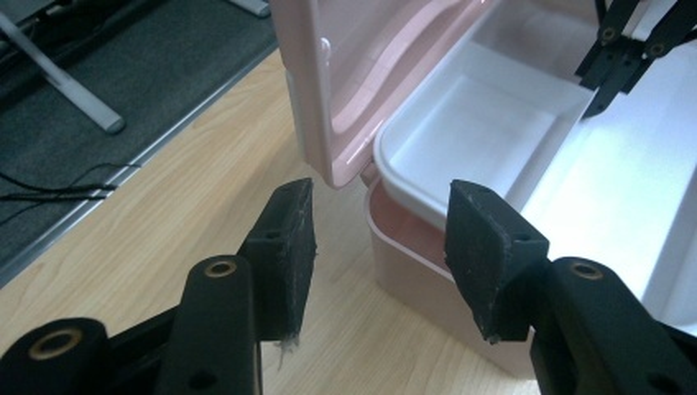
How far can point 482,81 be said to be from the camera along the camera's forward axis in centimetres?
22.5

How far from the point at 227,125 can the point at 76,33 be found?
163.6 cm

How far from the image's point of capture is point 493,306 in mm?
77

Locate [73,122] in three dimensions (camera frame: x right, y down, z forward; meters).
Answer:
(-1.007, -0.275, 1.294)

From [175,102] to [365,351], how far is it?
129.6 cm

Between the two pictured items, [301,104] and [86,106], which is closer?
[301,104]

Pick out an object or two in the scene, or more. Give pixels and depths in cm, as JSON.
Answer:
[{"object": "lid", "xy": [362, 74], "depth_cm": 19.8}]

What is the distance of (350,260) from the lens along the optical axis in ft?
1.04

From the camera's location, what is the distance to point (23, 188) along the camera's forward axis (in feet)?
3.82

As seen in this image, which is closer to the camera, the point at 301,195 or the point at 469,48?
the point at 301,195

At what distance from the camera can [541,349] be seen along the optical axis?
0.07 meters

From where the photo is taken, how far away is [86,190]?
1.14m

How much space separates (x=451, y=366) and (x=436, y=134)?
0.18 m

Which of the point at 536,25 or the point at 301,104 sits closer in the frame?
the point at 301,104

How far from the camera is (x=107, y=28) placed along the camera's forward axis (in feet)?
5.12

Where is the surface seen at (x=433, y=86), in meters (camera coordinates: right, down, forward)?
(0.051, -0.068, 0.217)

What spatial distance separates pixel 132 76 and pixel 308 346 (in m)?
1.50

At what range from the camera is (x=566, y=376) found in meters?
0.06
